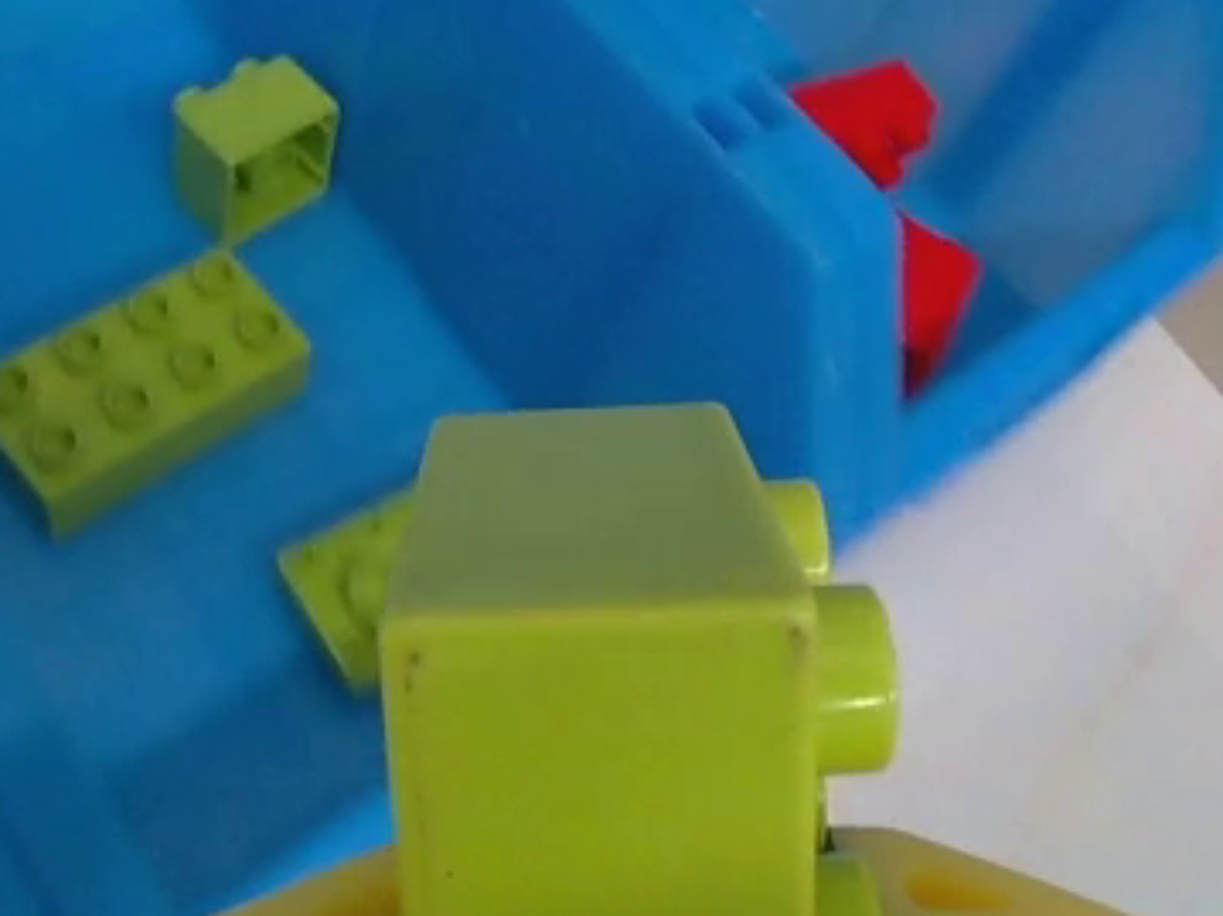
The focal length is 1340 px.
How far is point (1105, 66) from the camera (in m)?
0.337
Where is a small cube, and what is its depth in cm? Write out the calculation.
Location: (257, 137)
Endpoints: (179, 181), (334, 104)
Size in pixels = sqrt((334 - 179)^2 + (181 - 104)^2) = 173 px
True size: about 4.0 cm
Distance from the camera = focal length * true size / size in pixels = 1340 * 4.0 / 173 = 31.0 cm
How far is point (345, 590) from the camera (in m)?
0.269
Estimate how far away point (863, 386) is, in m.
0.241
